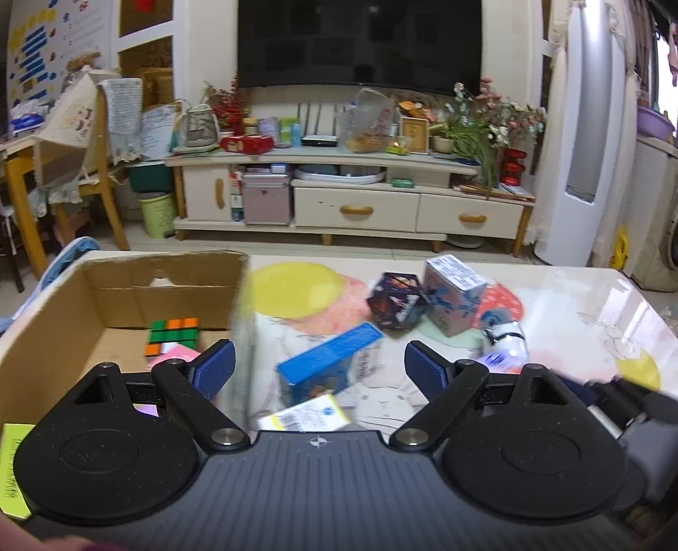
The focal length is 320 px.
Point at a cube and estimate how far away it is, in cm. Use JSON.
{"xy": [398, 303], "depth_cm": 32.0}
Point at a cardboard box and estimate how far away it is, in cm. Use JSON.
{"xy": [95, 314], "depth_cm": 27.6}
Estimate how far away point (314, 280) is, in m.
0.422
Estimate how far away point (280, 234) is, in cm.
140.8
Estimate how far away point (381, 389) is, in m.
0.274
